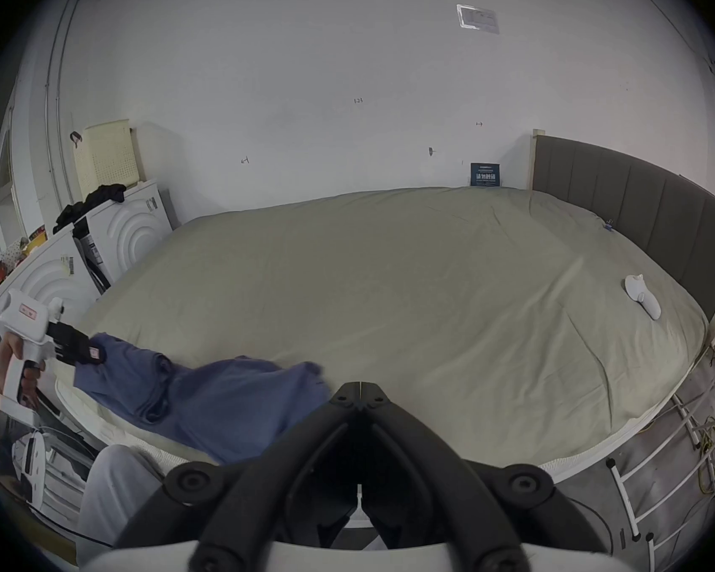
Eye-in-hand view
How far do you reckon pixel (222, 279) is from pixel (499, 331)?
1) 10.4 inches
2) 15.9 inches
3) 24.5 inches
3)
How far do you reckon pixel (344, 413) is from pixel (177, 125)?
1) 141.9 inches
2) 66.6 inches
3) 302.1 inches
4) 31.3 inches
2)
How far do you reckon pixel (505, 428) is from pixel (374, 278)?
1) 13.9 inches
2) 7.4 inches
1)
Can you tell how far pixel (344, 413) is from the camera?
1) 3.1 inches
2) 11.1 inches
3) 5.9 inches
1)
Quick one: pixel (374, 278) or pixel (505, 428), which is farther out from the camera?
1) pixel (505, 428)
2) pixel (374, 278)
2)
What's the depth of pixel (300, 212) in this frame?
1) 37.0 inches
2) 17.9 inches
1)
